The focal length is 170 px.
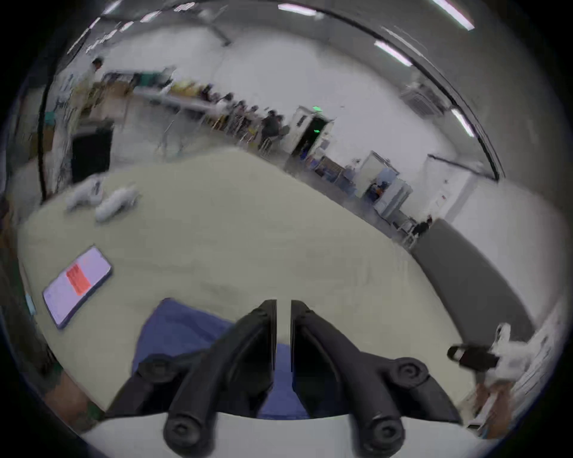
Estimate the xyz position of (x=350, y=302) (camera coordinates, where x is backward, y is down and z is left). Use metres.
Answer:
(-0.444, 0.212, -0.187)

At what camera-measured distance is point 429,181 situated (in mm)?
6098

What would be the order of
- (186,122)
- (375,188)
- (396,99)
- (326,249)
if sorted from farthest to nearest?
(375,188) → (396,99) → (186,122) → (326,249)

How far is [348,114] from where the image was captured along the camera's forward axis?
5.61 m

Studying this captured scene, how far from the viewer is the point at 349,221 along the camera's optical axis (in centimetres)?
112.1

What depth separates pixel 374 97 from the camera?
4.99 m

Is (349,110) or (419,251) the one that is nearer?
(419,251)

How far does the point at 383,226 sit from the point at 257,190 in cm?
572.8

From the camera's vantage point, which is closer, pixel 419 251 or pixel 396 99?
pixel 419 251

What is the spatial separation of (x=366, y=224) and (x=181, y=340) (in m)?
1.41

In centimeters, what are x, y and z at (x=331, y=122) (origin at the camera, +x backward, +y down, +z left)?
(-588.5, -440.7, -182.2)

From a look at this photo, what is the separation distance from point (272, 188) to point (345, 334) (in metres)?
0.74

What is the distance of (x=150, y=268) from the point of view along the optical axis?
24.4cm

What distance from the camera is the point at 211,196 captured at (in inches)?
20.76

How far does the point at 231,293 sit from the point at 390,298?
1.973 ft

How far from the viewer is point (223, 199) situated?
1.809ft

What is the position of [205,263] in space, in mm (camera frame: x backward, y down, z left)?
(-326, 70, 171)

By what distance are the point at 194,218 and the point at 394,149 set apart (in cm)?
816.1

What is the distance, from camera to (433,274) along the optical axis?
3.476 feet

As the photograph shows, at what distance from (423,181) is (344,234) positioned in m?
8.53

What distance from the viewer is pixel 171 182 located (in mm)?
474

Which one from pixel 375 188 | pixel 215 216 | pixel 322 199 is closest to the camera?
pixel 215 216

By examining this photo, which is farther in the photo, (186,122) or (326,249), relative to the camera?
(186,122)
